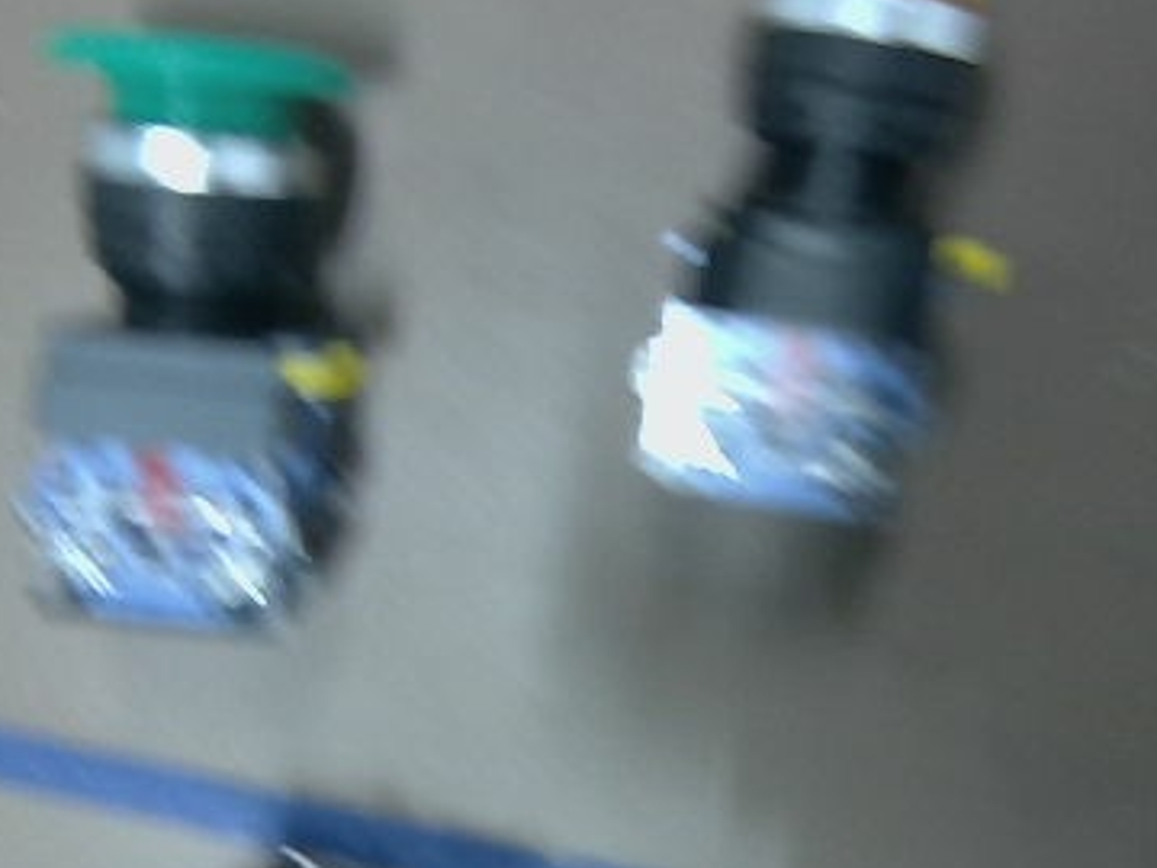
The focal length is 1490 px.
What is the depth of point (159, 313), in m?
0.191
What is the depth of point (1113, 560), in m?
0.223
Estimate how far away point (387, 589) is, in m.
0.229
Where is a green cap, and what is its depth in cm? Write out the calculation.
Location: (194, 81)
Endpoints: (191, 128), (202, 35)
Size in the image = sqrt((202 - 191)^2 + (128 - 35)^2) = 94 px
True size: about 1.1 cm
Distance = focal length * true size / size in the image = 1490 * 1.1 / 94 = 17.4 cm
